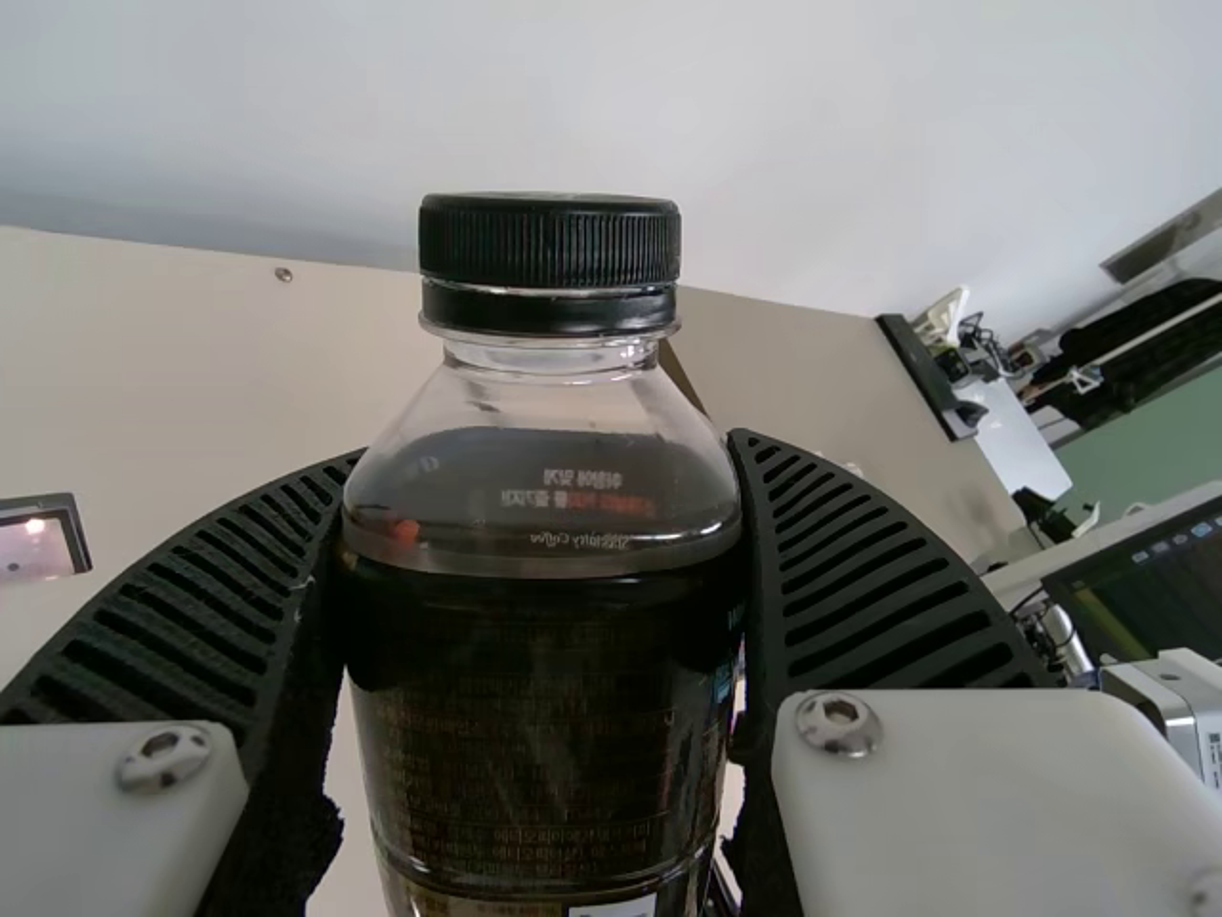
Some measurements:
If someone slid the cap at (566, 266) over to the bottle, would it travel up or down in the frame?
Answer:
Down.
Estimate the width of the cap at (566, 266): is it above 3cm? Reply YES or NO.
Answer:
NO.
